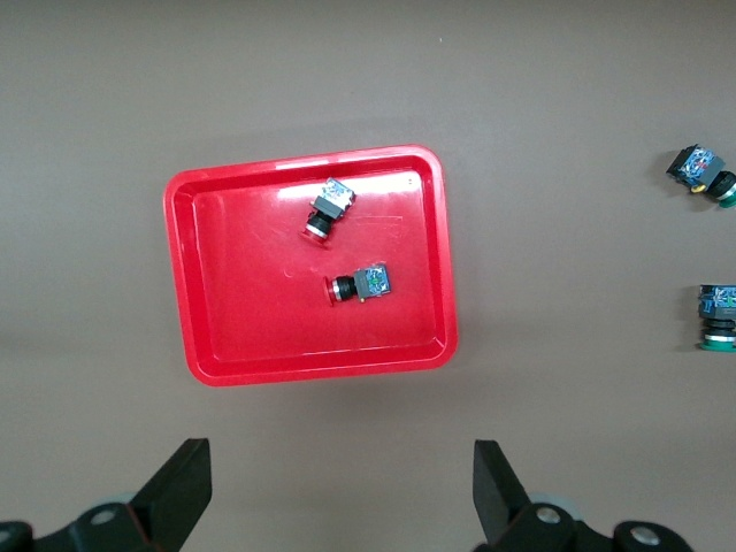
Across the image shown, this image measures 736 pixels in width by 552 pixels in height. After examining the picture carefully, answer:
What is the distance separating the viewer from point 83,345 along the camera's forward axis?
0.576 meters

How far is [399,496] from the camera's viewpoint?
580mm

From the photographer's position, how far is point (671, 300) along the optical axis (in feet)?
1.767

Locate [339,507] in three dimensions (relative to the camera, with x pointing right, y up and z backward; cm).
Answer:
(-4.2, -29.9, -58.5)

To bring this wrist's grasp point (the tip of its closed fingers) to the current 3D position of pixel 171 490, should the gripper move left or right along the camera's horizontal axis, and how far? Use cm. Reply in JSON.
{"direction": "left", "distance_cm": 4.4}

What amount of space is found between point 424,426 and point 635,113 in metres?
0.454

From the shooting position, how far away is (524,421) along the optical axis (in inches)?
22.10

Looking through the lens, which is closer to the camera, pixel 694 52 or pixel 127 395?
pixel 694 52

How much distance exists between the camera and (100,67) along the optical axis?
21.09 inches

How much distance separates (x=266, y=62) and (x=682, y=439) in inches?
27.25

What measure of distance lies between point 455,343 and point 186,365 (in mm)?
343

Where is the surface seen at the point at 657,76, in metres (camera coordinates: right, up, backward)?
(0.331, 0.237, -0.511)

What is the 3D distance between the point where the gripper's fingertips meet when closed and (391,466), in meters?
0.449

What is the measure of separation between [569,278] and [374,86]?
1.080 ft

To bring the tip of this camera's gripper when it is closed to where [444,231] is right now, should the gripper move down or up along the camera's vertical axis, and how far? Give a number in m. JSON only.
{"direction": "up", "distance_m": 0.119}

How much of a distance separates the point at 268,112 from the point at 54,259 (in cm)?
33.3

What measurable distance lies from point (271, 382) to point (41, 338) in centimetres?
31.6

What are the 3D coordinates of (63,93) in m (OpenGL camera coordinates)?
(-0.377, 0.230, -0.541)

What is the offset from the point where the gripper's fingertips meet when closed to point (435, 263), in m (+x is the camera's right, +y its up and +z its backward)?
(0.086, 0.083, -0.366)

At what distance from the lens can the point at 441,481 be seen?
1.886 feet

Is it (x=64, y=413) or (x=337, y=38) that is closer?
(x=337, y=38)

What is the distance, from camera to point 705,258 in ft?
1.746

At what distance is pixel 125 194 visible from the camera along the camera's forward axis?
0.551 meters

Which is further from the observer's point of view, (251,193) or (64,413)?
(64,413)

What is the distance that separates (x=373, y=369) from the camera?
20.93 inches
